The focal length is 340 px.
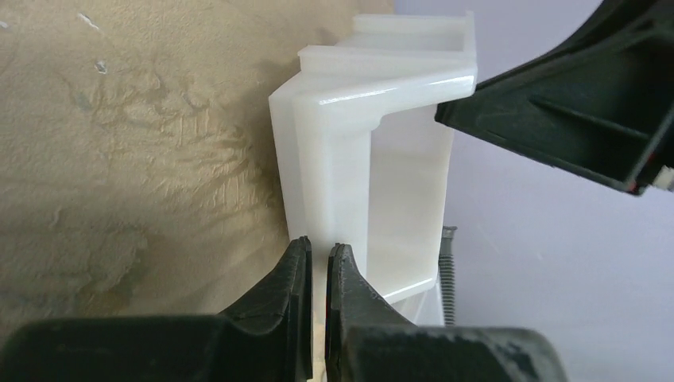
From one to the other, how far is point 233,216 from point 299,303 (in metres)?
0.081

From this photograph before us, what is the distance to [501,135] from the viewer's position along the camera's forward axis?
0.513 feet

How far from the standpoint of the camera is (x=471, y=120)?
0.156 metres

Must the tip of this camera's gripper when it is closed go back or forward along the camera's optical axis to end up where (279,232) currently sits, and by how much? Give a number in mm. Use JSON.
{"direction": "forward", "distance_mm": 35}

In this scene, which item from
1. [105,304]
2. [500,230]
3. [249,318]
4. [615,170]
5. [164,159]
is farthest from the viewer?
[500,230]

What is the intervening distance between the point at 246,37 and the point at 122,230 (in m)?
0.113

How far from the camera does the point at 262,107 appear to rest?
0.179 meters

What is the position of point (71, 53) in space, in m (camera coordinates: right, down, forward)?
(-0.078, -0.040, 0.097)

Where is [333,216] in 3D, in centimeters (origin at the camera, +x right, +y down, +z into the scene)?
(-0.3, 0.9, 12.8)

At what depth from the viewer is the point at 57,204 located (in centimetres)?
9.1

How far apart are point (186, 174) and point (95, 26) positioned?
54mm

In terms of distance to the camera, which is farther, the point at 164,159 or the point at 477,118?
the point at 477,118

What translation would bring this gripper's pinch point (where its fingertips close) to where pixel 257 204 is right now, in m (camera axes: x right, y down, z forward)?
(-0.034, -0.019, 0.021)

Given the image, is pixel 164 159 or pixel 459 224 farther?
pixel 459 224

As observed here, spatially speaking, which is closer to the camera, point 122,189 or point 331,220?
point 122,189

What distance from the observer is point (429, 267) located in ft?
0.626

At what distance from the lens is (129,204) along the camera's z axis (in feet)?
0.357

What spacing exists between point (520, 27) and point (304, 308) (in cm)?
54.0

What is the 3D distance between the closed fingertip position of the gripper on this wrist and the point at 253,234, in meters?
0.038

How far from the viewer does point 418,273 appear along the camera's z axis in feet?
0.619

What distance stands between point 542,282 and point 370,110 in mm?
569

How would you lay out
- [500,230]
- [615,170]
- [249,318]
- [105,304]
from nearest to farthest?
1. [249,318]
2. [105,304]
3. [615,170]
4. [500,230]

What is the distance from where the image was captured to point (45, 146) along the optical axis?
0.089 meters

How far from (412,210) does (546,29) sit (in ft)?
1.424

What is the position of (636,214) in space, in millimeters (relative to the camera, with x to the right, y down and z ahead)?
(416, 29, 477)

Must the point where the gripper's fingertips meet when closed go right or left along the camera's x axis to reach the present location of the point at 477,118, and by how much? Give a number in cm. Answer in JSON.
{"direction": "right", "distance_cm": 7.0}

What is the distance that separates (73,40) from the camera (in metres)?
0.098
